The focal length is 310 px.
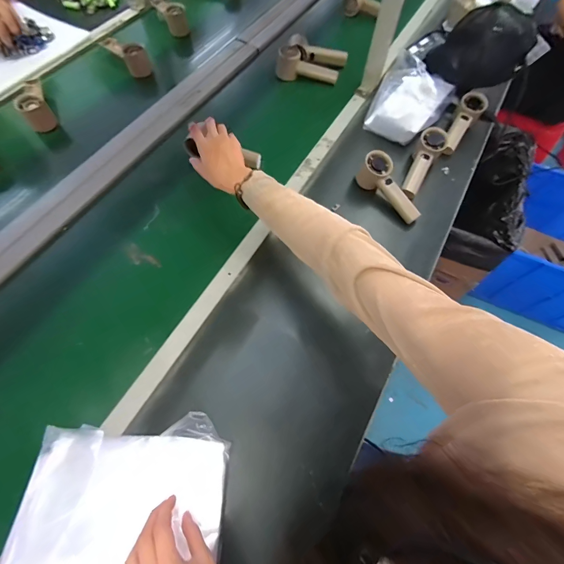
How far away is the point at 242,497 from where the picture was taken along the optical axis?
43.9cm

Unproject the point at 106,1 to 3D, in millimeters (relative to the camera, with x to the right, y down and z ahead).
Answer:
(-501, -798, 876)

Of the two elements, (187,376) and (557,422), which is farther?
(187,376)

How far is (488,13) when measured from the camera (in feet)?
2.105

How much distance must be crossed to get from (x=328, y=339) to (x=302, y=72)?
67.0 centimetres

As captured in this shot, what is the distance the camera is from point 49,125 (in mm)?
697

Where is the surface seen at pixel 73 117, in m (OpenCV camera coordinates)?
(-0.612, -0.482, 0.901)

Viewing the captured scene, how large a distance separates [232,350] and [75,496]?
26.3cm

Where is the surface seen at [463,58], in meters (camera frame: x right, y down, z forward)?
(0.447, -0.553, 0.759)

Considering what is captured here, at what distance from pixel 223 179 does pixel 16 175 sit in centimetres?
60.7

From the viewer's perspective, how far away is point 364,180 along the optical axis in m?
0.637

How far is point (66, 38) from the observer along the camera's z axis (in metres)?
0.809

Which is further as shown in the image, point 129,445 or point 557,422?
point 129,445

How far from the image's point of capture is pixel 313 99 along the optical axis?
822 millimetres

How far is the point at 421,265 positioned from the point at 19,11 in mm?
1206

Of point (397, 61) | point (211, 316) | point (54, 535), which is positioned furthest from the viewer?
point (397, 61)

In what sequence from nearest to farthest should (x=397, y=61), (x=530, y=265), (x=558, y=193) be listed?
1. (x=397, y=61)
2. (x=530, y=265)
3. (x=558, y=193)

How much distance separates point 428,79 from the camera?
69.8 cm

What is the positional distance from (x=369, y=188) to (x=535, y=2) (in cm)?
97.1

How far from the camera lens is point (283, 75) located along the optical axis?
0.786m

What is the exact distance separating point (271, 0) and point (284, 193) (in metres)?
1.212

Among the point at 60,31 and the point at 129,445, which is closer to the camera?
the point at 129,445

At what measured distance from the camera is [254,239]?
1.910 feet
